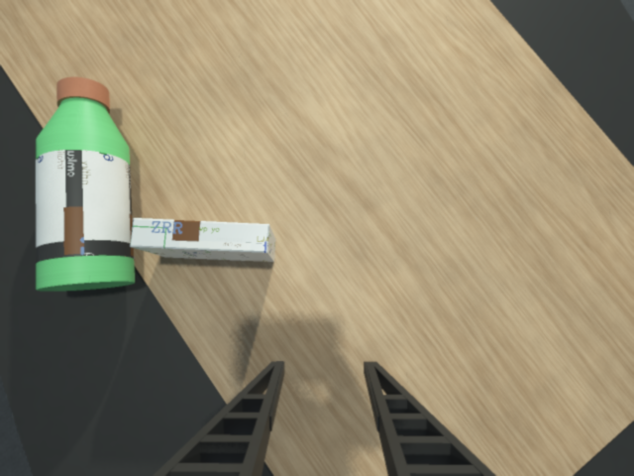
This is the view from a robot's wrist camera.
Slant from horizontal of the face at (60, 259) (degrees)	2 degrees
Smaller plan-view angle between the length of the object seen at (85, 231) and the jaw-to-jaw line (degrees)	83 degrees
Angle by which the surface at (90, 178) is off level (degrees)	34 degrees
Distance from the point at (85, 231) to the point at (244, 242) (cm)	9 cm
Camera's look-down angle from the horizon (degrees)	81 degrees
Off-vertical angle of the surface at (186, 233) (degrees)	90 degrees
